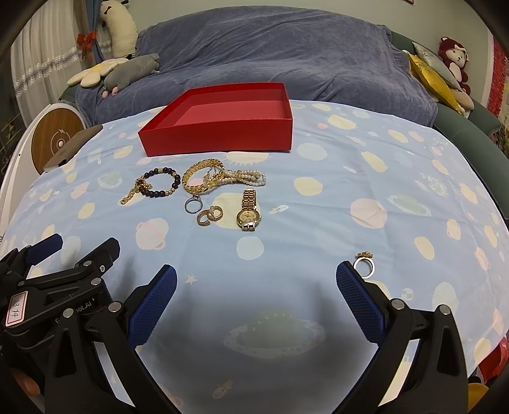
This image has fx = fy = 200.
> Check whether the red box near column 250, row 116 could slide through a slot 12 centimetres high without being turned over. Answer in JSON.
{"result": true}
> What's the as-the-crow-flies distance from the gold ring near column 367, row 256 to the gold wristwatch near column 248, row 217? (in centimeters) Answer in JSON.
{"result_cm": 12.1}
